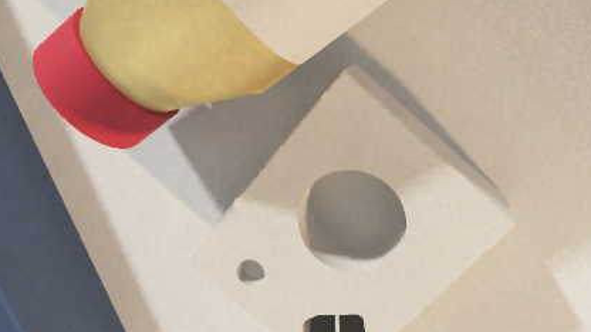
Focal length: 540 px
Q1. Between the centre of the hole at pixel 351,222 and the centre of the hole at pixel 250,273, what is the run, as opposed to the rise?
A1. 1.2 inches

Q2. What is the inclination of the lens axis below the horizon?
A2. 70 deg

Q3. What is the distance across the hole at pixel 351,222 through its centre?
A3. 1.0 inches

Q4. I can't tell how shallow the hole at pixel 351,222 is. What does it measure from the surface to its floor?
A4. 0.6 inches

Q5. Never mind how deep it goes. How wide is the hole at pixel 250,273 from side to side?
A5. 0.3 inches

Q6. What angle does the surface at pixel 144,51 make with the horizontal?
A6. 28 deg

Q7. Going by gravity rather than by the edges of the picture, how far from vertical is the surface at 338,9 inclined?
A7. 29 deg

